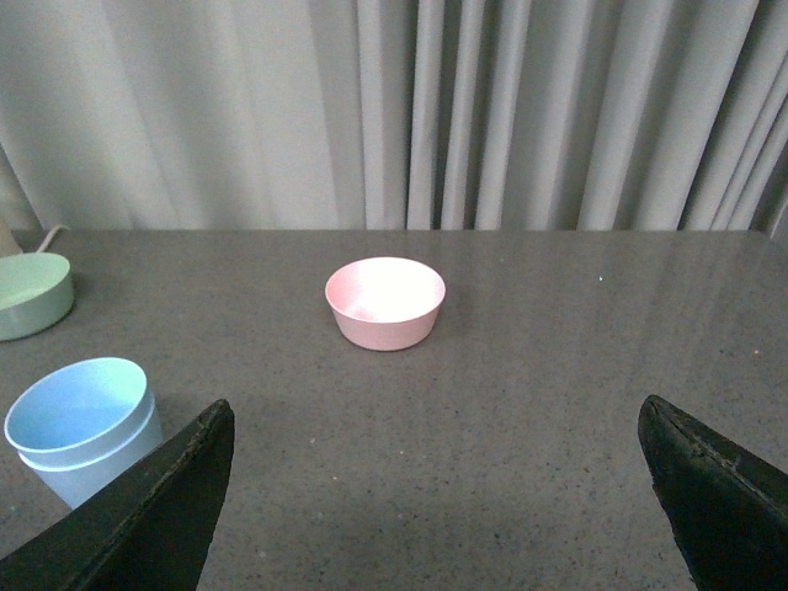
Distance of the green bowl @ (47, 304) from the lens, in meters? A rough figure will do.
0.51
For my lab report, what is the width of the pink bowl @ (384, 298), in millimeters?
111
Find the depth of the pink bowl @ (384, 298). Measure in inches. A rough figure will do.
22
